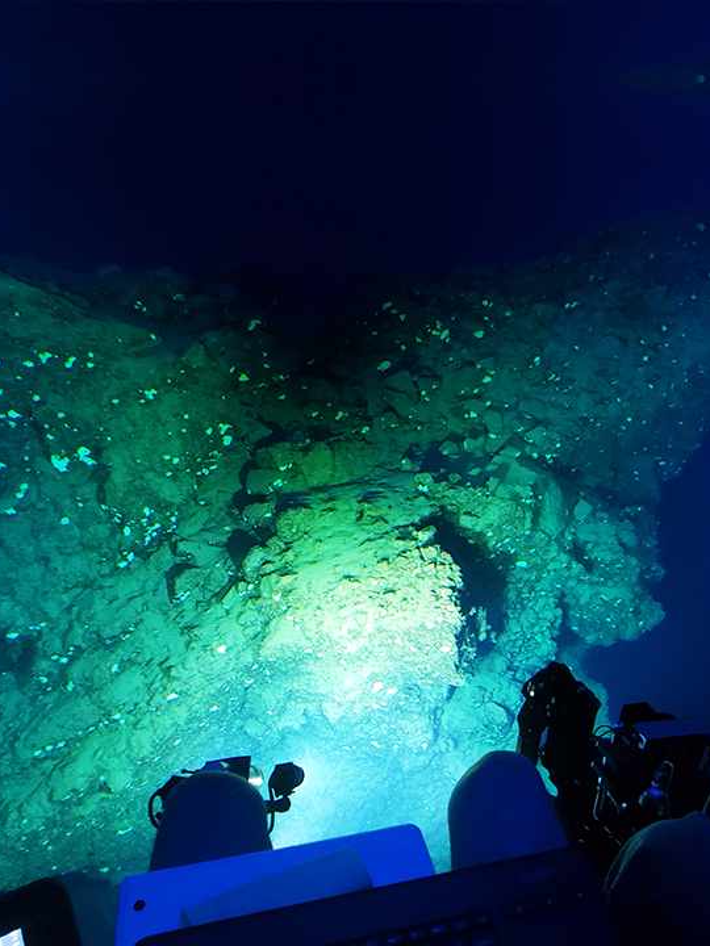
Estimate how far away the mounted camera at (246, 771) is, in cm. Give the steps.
Opposite edges: (150, 795), (290, 800)
Physical size ≈ 32.4 cm
Size in the image = √((290 - 150)² + (800 - 795)²) = 140 px
Focal length ≈ 570 px
Distance = focal length · physical size / size in the image = 570 · 32.4 / 140 = 131.9 cm
